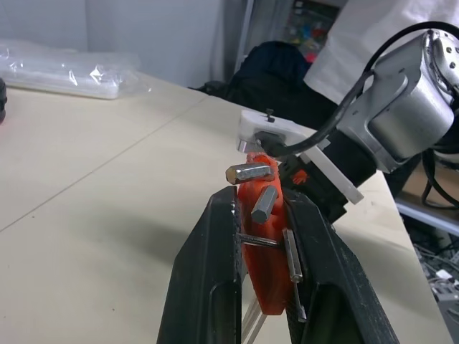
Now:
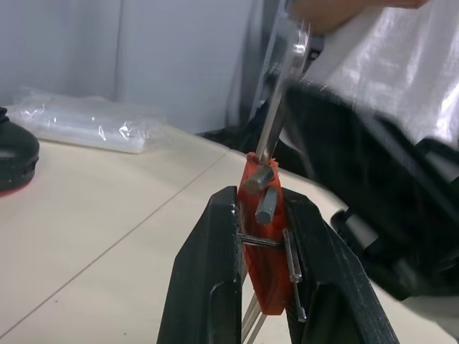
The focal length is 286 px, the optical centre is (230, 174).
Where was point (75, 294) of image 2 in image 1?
[51, 213]
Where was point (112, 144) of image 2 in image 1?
[84, 89]
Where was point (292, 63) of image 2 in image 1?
moved
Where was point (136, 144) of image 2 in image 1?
[110, 89]
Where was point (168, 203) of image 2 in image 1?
[143, 141]
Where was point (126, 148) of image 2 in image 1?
[100, 94]
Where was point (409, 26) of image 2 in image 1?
out of view
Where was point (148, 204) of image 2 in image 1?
[122, 141]
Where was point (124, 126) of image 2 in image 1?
[95, 70]
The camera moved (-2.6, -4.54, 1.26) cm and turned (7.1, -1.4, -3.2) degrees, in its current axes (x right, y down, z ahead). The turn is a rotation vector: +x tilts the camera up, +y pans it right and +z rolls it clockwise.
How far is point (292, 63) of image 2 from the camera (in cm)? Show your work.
Same point in image 1: it moved, so can't triangulate
Estimated depth ≈ 8.0 cm
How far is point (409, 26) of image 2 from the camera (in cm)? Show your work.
Same point in image 1: out of view, so can't triangulate
Estimated depth ≈ 53.7 cm
